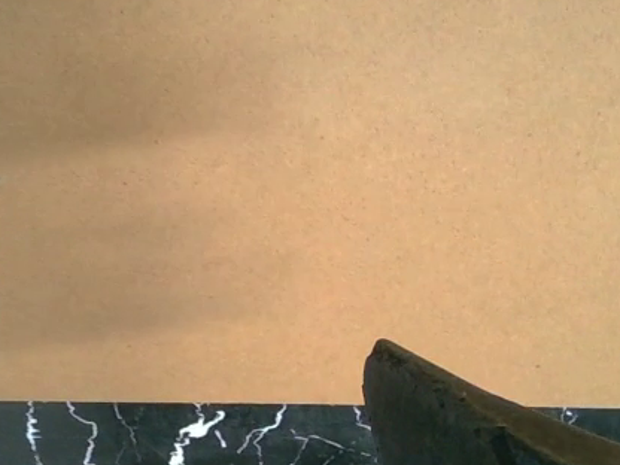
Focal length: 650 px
[request] Tell me the distance from the viewpoint to point <300, 276>.
[reply] 24.7 centimeters.
[request] Tell me the distance from the viewpoint to point <105, 322>.
[reply] 23.9 centimeters.
[request] Tell me the distance from the viewpoint to point <279, 218>.
[reply] 23.3 centimeters.
[request] Tell me the distance from the viewpoint to point <158, 57>.
[reply] 19.7 centimeters.
[request] Tell me the distance from the viewpoint to point <392, 327>.
[reply] 26.9 centimeters.
[request] Tell me the distance from the viewpoint to point <48, 213>.
[reply] 21.2 centimeters.
[request] What distance is there between point <392, 327> and point <476, 12>?
[reply] 12.0 centimeters.
[request] How far into the scene is point <476, 12>, counting from the camera?
[reply] 21.4 centimeters.
